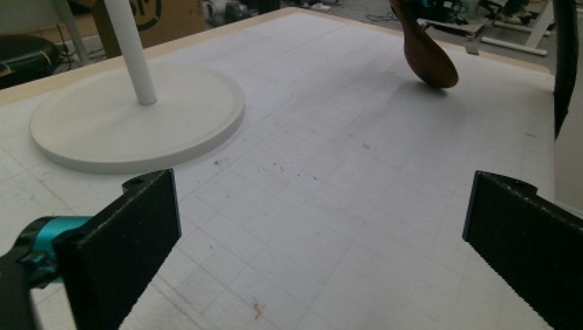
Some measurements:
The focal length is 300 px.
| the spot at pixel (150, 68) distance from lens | 39 cm |
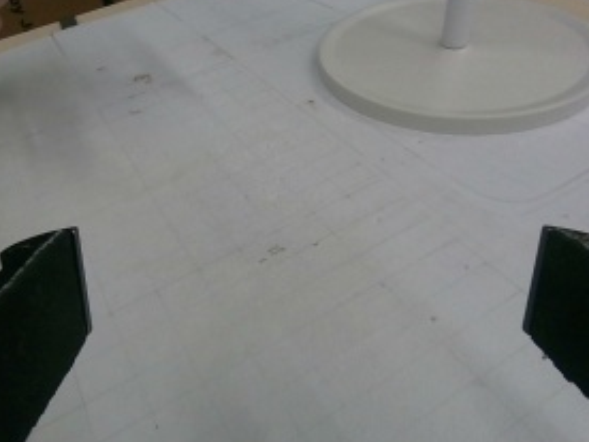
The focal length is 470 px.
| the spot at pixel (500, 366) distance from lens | 19 cm |
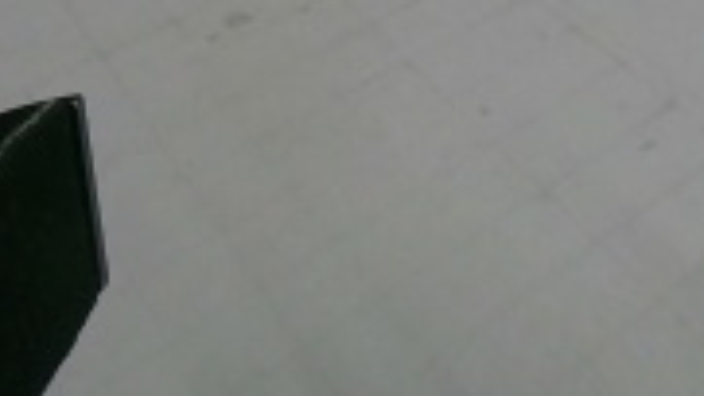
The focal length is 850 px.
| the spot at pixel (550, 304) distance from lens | 19 cm |
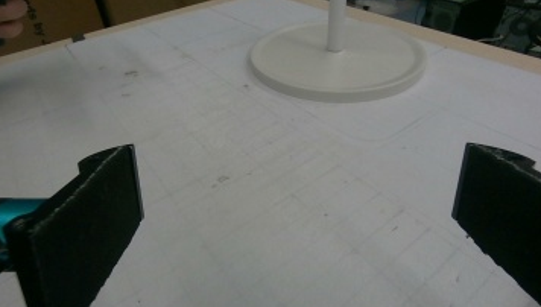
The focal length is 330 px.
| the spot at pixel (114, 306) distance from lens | 18 cm |
